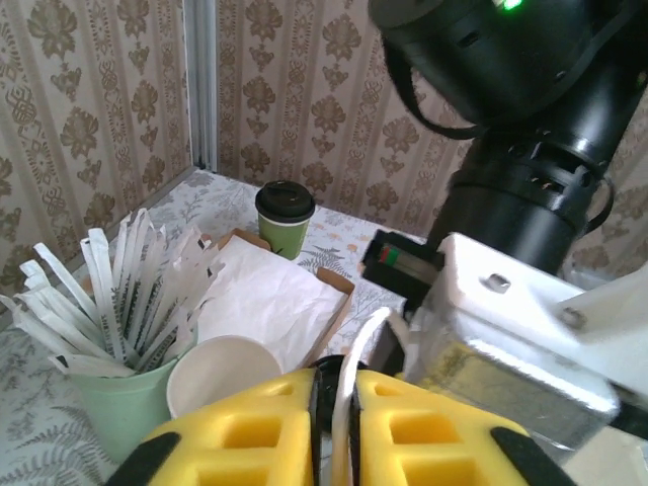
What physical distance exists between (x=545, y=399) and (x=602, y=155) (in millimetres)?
114

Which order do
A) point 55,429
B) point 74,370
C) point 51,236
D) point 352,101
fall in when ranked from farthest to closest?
point 352,101
point 51,236
point 55,429
point 74,370

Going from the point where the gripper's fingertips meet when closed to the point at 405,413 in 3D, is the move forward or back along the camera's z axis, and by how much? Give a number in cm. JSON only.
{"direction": "back", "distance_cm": 2.4}

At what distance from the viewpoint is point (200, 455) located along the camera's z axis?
0.059m

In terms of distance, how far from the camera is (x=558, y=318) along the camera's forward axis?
103 mm

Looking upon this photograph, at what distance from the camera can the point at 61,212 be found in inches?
21.81

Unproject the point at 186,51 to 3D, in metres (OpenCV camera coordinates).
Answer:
(-0.256, -0.351, 0.713)

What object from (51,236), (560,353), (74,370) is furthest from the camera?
(51,236)

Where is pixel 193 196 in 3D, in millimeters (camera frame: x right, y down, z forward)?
(-251, -88, 740)

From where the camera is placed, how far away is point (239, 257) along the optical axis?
1.873 feet

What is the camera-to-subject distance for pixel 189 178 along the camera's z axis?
785mm

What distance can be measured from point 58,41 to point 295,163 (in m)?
0.446

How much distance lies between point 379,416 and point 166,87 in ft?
2.479

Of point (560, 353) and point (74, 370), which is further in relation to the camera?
point (74, 370)

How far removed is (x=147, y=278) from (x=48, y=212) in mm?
288

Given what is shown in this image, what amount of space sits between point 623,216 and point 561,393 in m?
0.764

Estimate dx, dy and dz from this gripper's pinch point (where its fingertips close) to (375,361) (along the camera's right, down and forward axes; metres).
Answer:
(0.020, 0.020, 0.088)

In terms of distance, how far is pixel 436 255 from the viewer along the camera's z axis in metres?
0.151

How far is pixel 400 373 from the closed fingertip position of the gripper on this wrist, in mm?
67

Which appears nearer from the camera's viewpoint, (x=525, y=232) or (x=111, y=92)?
(x=525, y=232)

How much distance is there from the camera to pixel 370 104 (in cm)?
70.8

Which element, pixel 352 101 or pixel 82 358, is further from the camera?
pixel 352 101

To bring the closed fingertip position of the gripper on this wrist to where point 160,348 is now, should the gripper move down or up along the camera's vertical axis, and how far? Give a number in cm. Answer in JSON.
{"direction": "down", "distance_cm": 6.1}

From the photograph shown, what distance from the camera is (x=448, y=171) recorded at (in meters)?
0.737

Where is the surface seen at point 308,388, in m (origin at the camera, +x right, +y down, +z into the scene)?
(-0.004, 0.029, 0.080)

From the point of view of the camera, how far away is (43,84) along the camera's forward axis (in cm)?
46.8

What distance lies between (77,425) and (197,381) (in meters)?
0.188
